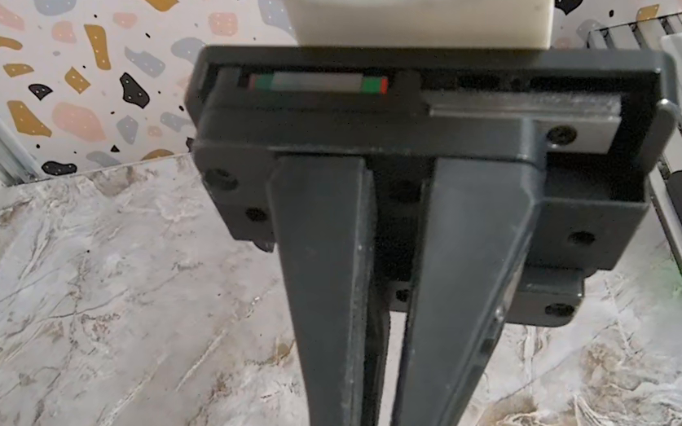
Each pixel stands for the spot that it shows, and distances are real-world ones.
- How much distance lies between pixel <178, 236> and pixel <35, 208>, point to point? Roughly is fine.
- Approx. 22 cm
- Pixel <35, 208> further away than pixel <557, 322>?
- Yep
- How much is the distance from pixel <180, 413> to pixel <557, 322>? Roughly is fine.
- Approx. 38 cm
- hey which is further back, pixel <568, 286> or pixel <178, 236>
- Pixel <178, 236>
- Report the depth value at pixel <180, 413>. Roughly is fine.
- Approx. 44 cm
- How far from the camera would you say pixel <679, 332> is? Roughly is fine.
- Approx. 40 cm
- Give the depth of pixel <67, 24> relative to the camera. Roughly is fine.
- Approx. 65 cm
